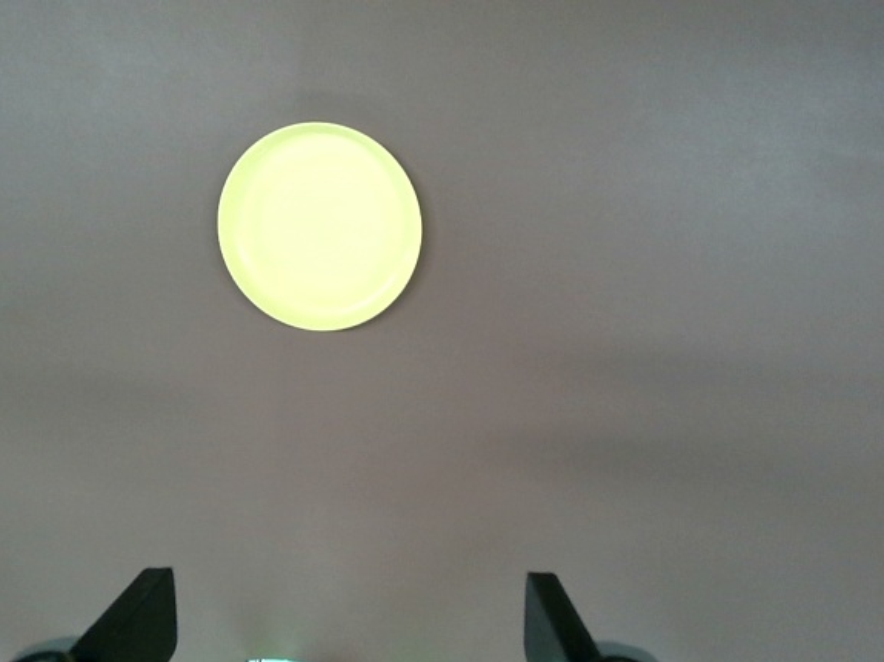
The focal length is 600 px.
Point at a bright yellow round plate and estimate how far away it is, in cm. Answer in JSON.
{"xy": [319, 208], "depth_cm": 54.7}
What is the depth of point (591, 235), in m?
0.550
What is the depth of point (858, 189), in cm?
53.2
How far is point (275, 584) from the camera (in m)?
0.667
